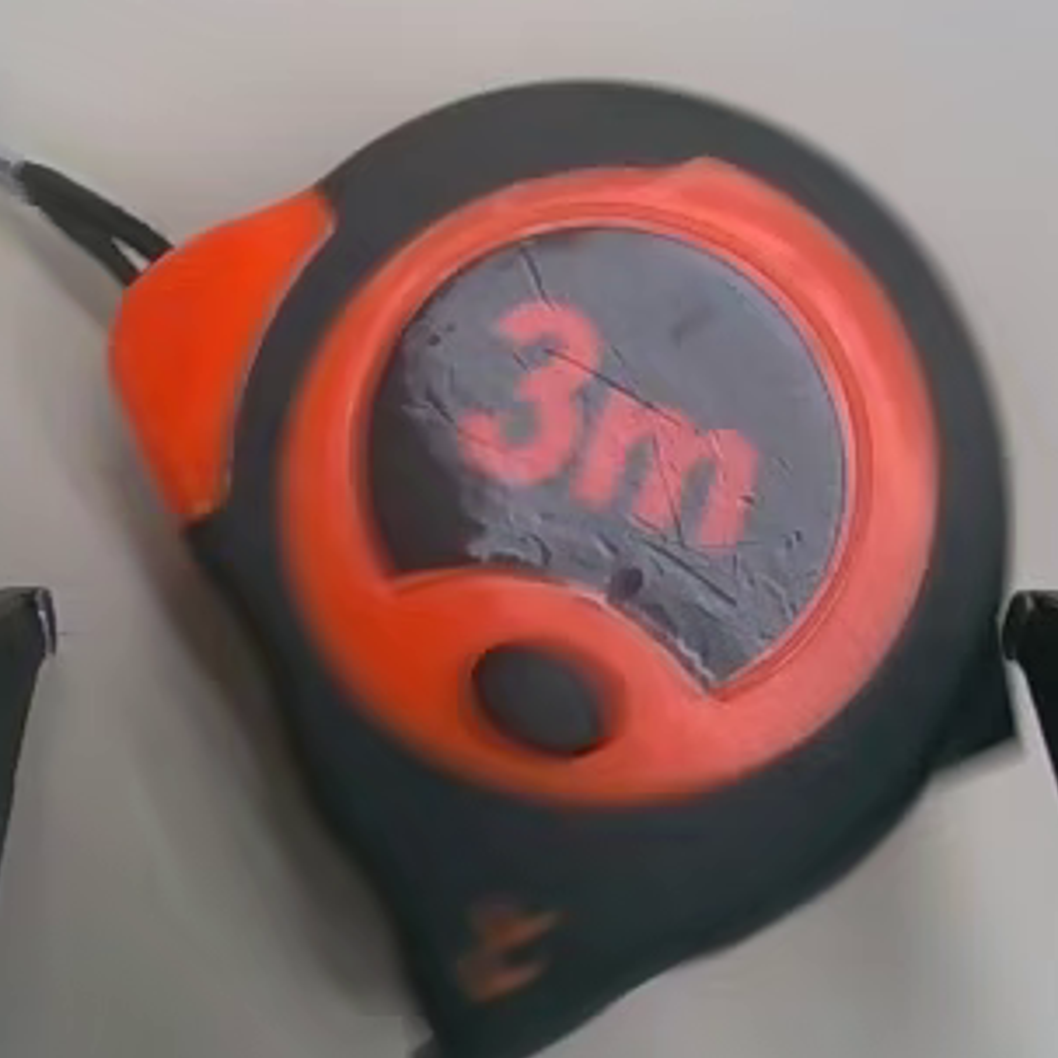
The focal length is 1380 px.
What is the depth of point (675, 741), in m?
0.088
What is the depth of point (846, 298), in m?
0.094
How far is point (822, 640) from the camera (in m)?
0.091
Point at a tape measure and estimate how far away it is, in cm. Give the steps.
Location: (570, 434)
Edges: (427, 116), (789, 907)
Size in the image = sqrt((789 - 427)^2 + (907 - 116)^2) = 870 px
Real size ≈ 5.8 cm
Distance from the camera = focal length * real size / size in the image = 1380 * 5.8 / 870 = 9.2 cm
